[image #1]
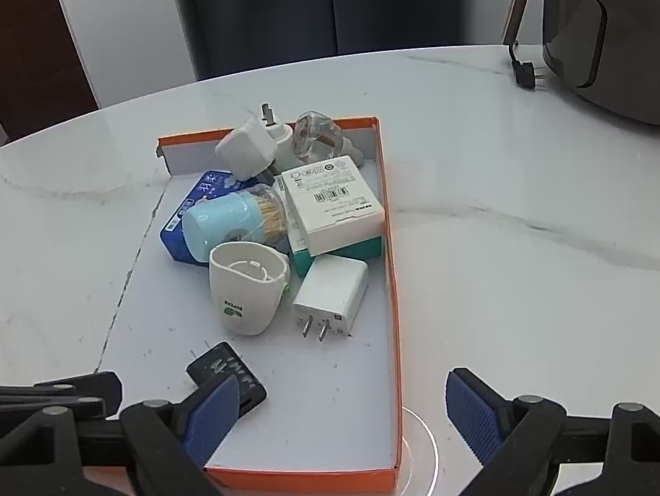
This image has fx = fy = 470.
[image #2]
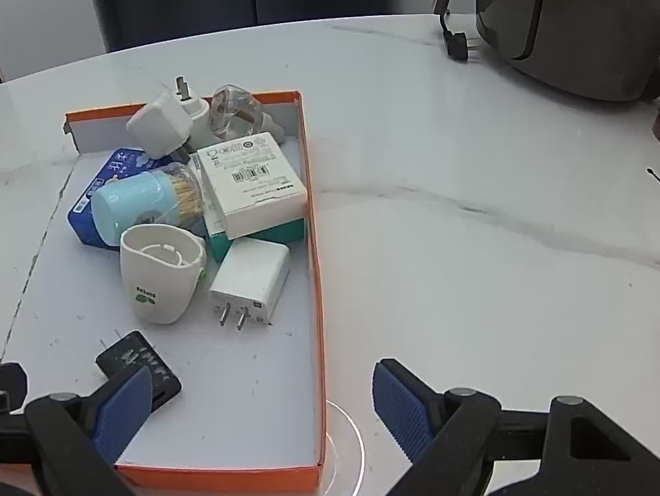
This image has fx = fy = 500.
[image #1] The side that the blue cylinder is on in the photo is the left.
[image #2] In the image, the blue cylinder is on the left.
